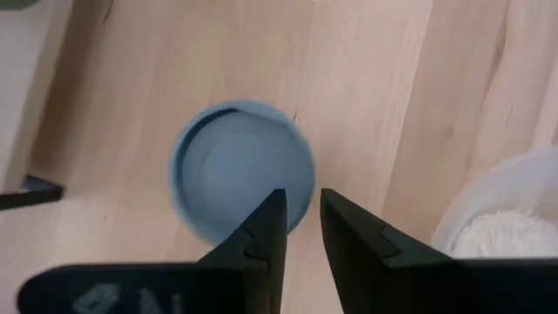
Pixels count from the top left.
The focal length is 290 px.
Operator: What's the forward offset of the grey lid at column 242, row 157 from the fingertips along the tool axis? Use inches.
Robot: 0.8 in ahead.
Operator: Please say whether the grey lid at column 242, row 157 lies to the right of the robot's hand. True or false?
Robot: false
